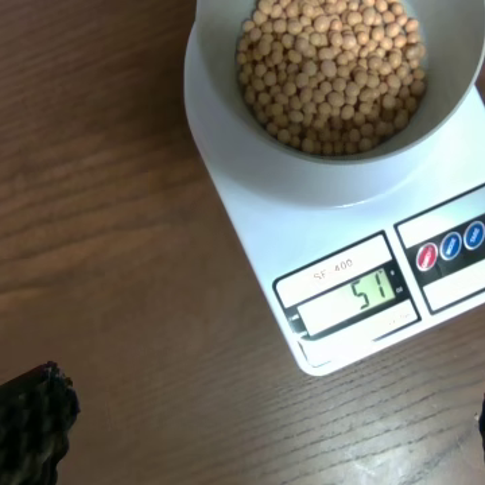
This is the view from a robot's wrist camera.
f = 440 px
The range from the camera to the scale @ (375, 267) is 24.1 centimeters.
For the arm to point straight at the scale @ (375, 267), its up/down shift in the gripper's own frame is 4.6 centimeters down.
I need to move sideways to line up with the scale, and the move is 5.2 centimeters right.
